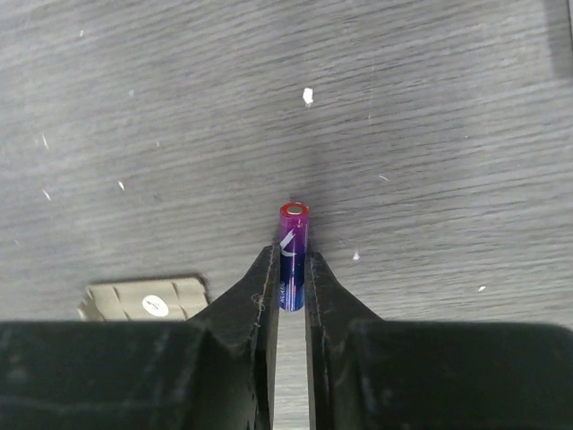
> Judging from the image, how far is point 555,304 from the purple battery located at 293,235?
10.4 centimeters or so.
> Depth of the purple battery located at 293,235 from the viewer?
Roughly 13.5 centimeters.
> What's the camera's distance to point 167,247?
Roughly 16.2 centimeters.
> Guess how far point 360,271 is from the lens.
Depth: 15.1 centimeters.
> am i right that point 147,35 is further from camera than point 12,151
no
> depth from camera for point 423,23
11.2 centimeters from the camera.
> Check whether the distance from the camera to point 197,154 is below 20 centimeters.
yes
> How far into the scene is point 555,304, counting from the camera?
Depth: 14.3 centimeters.
